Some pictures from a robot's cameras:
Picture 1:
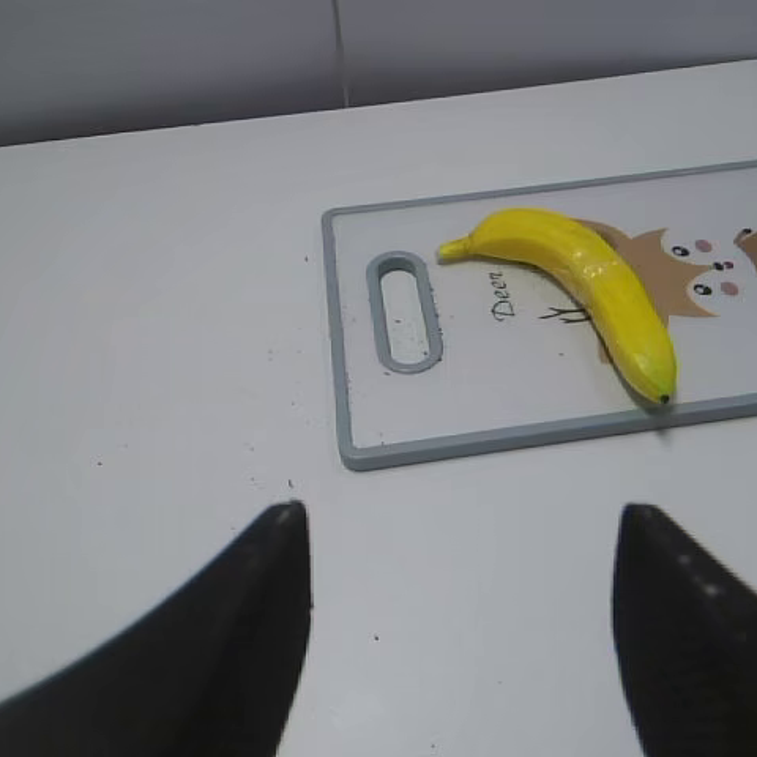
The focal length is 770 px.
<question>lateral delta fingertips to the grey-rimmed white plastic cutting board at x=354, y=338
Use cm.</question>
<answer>6.3 centimeters to the left</answer>
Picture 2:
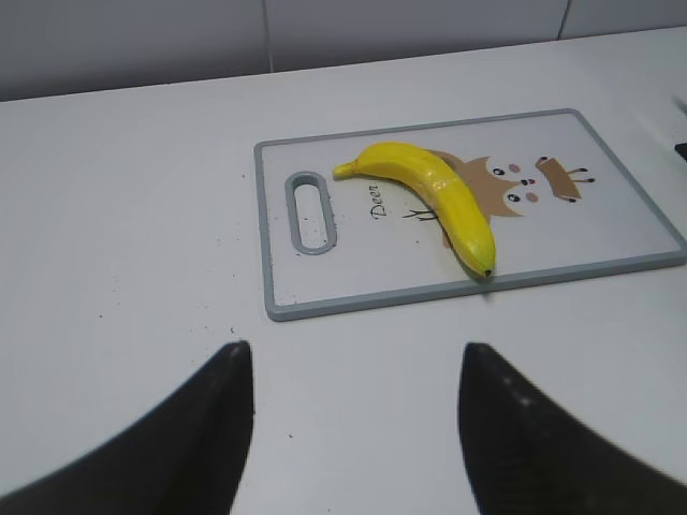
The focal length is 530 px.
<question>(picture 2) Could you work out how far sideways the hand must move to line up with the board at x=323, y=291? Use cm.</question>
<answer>2.3 centimeters to the left</answer>
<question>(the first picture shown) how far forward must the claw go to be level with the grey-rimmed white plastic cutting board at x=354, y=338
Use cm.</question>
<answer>35.5 centimeters</answer>
